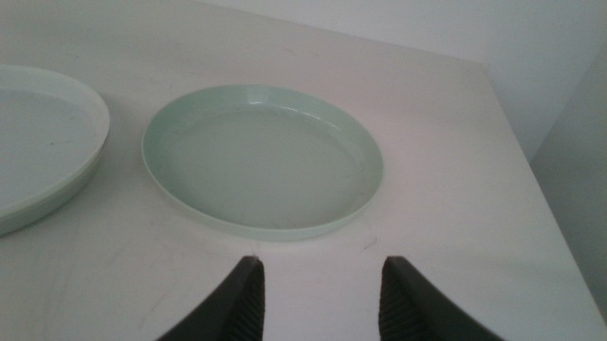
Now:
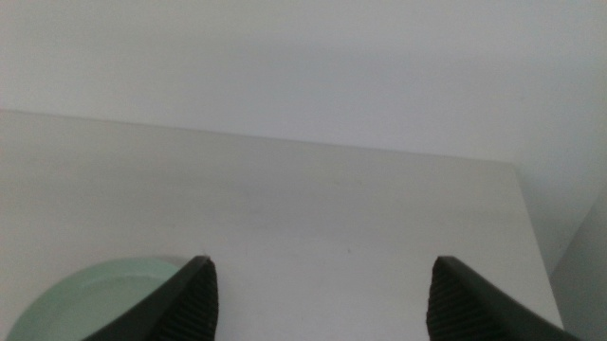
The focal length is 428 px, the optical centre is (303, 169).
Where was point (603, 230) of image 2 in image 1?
[555, 150]
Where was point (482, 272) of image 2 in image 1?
[442, 140]
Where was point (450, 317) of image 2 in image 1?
on the gripper
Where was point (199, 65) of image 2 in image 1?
out of view
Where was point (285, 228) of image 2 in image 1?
[216, 77]
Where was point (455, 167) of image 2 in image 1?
[414, 59]
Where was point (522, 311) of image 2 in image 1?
on the gripper
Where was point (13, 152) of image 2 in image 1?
out of view
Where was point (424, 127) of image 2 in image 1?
[384, 15]
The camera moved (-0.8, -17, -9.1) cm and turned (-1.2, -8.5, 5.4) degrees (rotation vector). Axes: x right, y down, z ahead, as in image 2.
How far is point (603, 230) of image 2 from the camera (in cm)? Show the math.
Match in image 1: (555, 150)
Lens distortion: small
Corrected for the turn = (555, 150) rotated by (1.2, 8.5, -5.4) degrees = (646, 109)
Parallax in y = 109 - 230 = -121 px
Pixels from centre = 109 - 169 = -60 px
Depth = (focal length × move down - pixels from centre × move ahead) / parallax = (428 × (-17) - (-60) × (-9.1)) / (-121) = (-7276 - 546) / (-121) = -7822 / (-121) = 64.6 cm
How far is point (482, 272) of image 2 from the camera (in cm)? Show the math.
Match in image 1: (442, 140)
Lens distortion: small
Corrected for the turn = (442, 140) rotated by (1.2, 8.5, -5.4) degrees = (512, 112)
Parallax in y = 112 - 272 = -160 px
Pixels from centre = 112 - 169 = -57 px
Depth = (focal length × move down - pixels from centre × move ahead) / parallax = (428 × (-17) - (-57) × (-9.1)) / (-160) = (-7276 - 518.7) / (-160) = -7794.7 / (-160) = 48.7 cm
